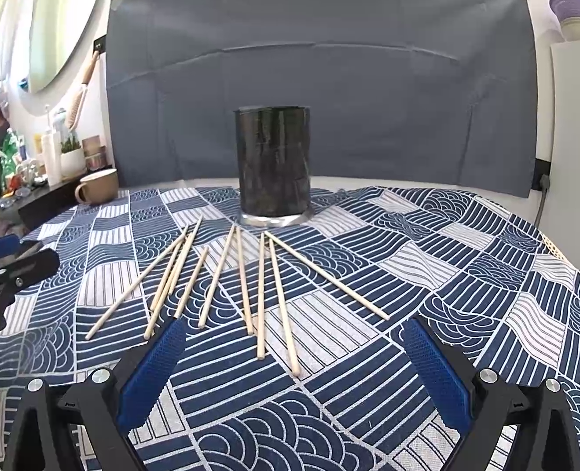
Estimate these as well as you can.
Estimate depth: the dark holder at (x=274, y=166).
[A] 66 centimetres
[B] 35 centimetres
[B] 35 centimetres
At what distance from the camera does point (x=488, y=144) appear?
[A] 50 centimetres
[B] 92 centimetres
[C] 27 centimetres
[A] 50 centimetres
Work out how far the bench at (x=490, y=284) is from the camera's viewpoint.
[A] 13 centimetres
[B] 23 centimetres
[B] 23 centimetres
Please report the distance between the lens and point (x=424, y=165).
[A] 20 centimetres
[B] 12 centimetres
[C] 34 centimetres
[D] 56 centimetres
[D] 56 centimetres
How far are point (x=164, y=166) and the dark holder at (x=274, y=166) from each other?
[A] 44 centimetres
[B] 22 centimetres
[A] 44 centimetres
Quick sanity check: point (x=164, y=166) more than 38 centimetres out from the camera?
[A] No
[B] Yes
[B] Yes
What is the distance between the camera and point (x=387, y=293)?
[A] 23 centimetres
[B] 33 centimetres
[A] 23 centimetres
